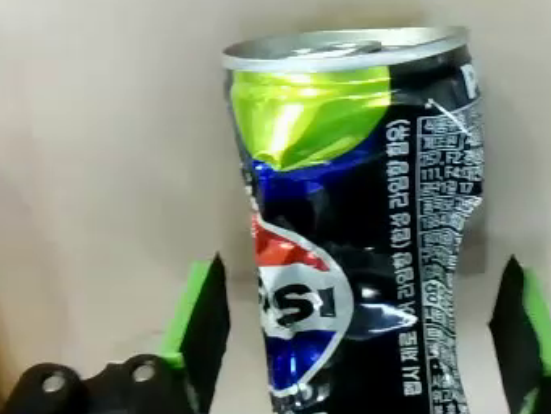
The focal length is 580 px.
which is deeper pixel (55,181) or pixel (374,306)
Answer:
pixel (55,181)
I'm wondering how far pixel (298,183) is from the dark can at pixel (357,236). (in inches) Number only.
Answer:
0.6
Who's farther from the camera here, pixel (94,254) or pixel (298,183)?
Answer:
pixel (94,254)
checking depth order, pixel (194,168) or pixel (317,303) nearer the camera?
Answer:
pixel (317,303)
